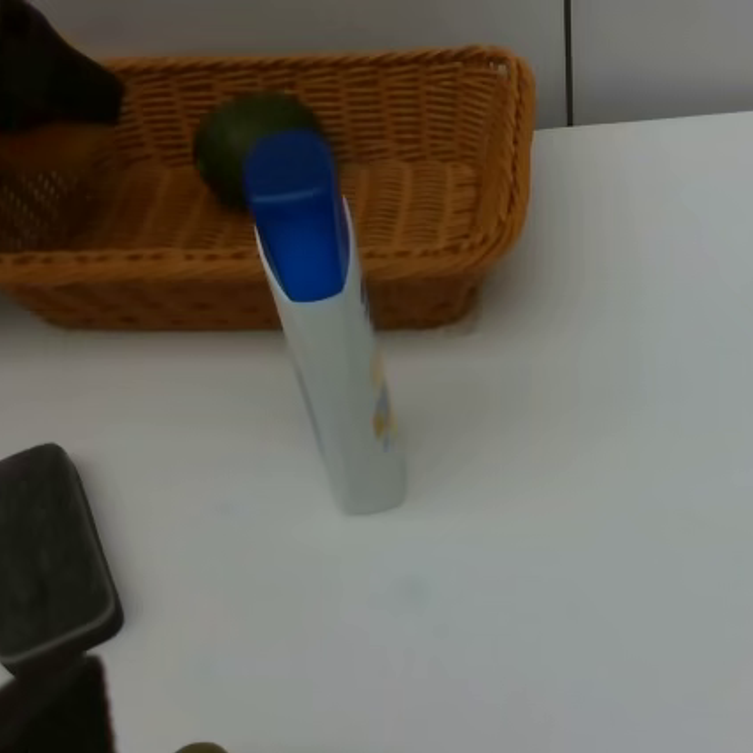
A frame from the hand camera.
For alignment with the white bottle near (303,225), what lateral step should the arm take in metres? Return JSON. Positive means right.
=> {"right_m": -0.055}
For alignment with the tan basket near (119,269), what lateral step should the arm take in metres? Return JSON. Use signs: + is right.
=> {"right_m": -0.158}
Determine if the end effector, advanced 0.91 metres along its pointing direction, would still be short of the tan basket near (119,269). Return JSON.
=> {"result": false}
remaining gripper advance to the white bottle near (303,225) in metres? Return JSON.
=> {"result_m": 0.257}
